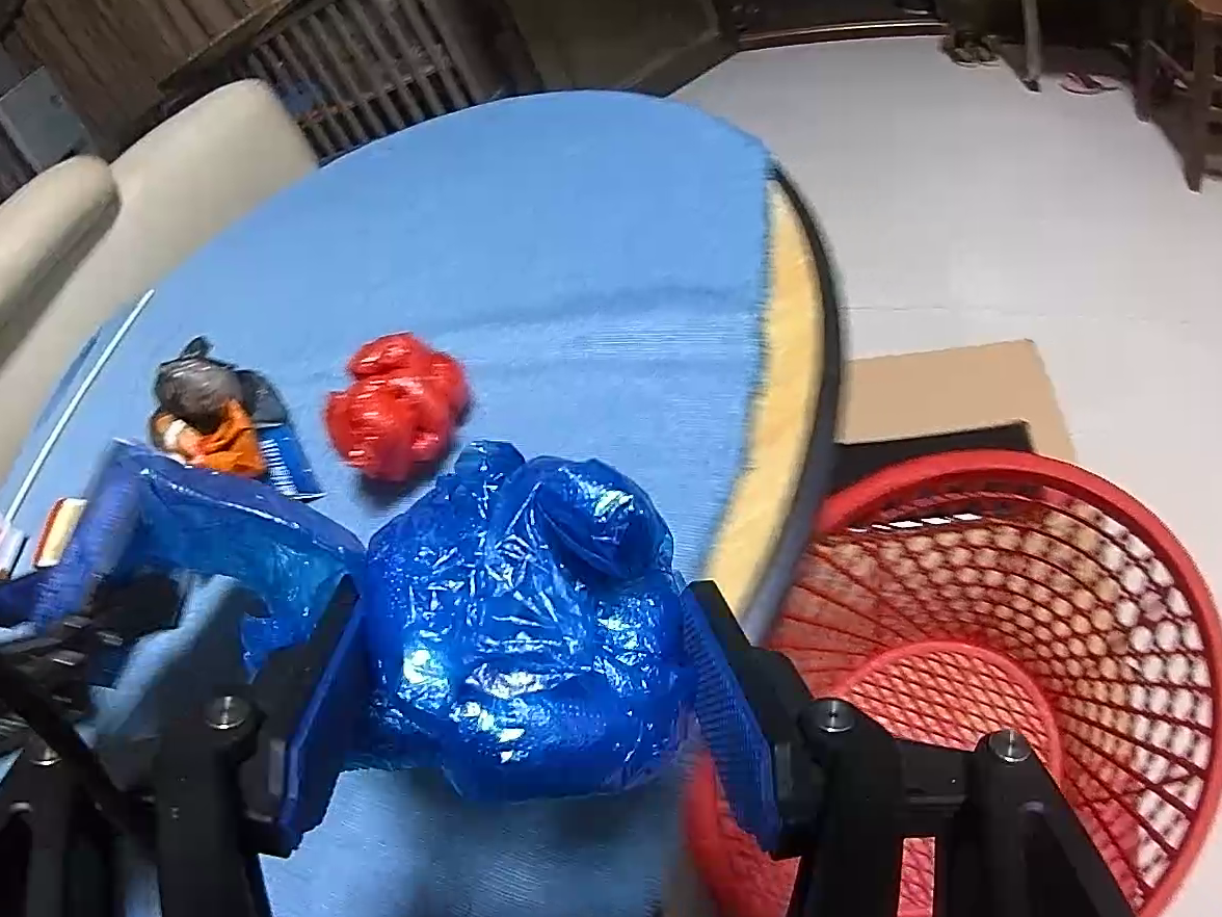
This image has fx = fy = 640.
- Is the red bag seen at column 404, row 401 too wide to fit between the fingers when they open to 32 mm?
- Yep.
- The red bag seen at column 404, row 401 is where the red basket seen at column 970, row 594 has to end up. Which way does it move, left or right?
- Left.
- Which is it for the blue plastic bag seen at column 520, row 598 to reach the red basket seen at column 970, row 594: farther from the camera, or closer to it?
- Farther.
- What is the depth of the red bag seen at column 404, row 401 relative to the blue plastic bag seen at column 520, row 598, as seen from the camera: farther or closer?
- Farther.
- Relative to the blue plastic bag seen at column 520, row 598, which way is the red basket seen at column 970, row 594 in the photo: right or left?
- Right.
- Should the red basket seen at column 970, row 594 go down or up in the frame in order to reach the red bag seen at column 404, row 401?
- Up.
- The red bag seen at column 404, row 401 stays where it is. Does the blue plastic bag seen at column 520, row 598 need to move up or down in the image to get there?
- Up.
